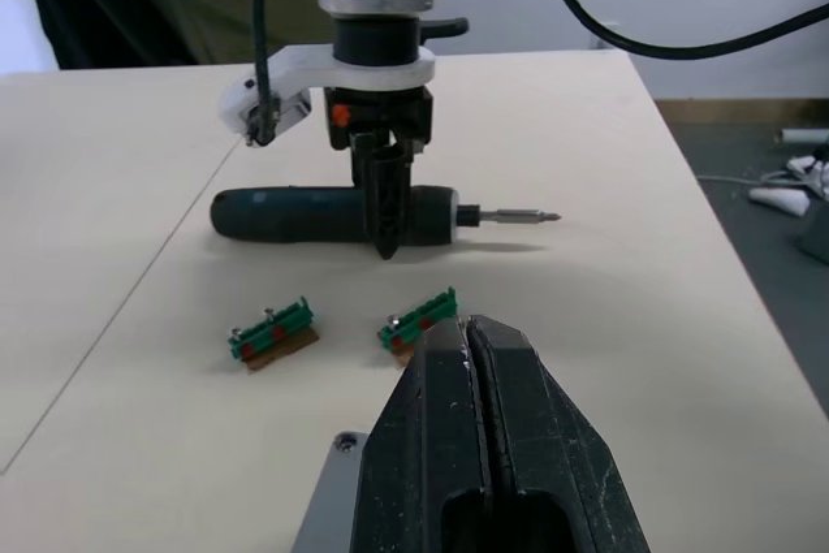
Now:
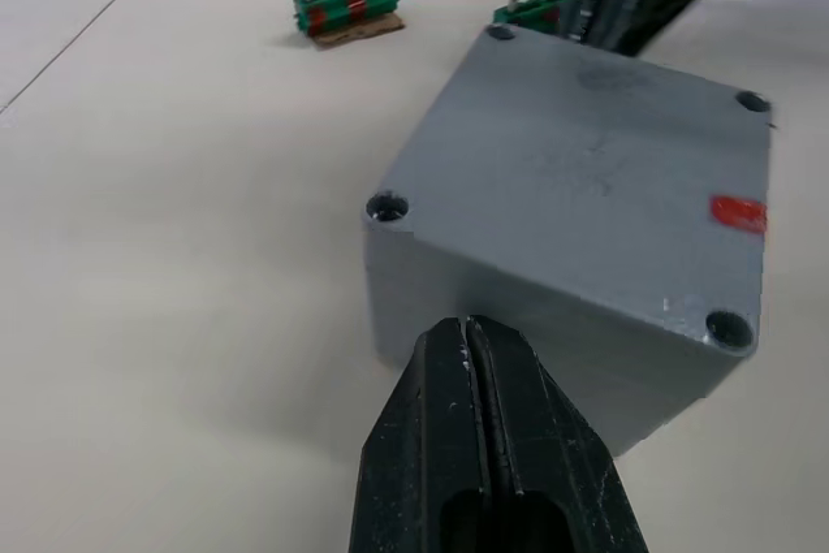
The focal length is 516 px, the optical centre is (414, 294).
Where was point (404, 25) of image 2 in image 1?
[318, 336]
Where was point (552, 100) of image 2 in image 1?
hidden
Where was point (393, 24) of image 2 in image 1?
[310, 338]
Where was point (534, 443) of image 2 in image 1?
on the gripper
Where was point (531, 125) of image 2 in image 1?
hidden
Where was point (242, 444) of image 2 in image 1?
out of view
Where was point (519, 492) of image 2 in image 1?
on the gripper
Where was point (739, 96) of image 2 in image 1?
hidden
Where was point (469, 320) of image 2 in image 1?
on the gripper
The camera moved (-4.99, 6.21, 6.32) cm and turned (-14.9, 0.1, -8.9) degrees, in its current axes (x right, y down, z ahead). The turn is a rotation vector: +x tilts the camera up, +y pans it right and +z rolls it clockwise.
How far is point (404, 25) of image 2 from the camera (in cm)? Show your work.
Match in image 1: (318, 336)
Lens distortion: small
Without the rotation = (318, 336) rotated by (14.9, -0.1, 8.9) degrees = (321, 185)
Parallax in y = 185 - 25 = 160 px
Pixels from centre = 185 - 294 = -109 px
Depth = (focal length · move down - pixels from centre · move ahead) / parallax = (516 · 6.21 - (-109) · 6.32) / 160 = (3204.36 - (-688.88)) / 160 = 3893.24 / 160 = 24.3 cm
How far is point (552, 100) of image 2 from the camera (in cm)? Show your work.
Match in image 1: hidden, so can't triangulate
Depth ≈ 11.1 cm
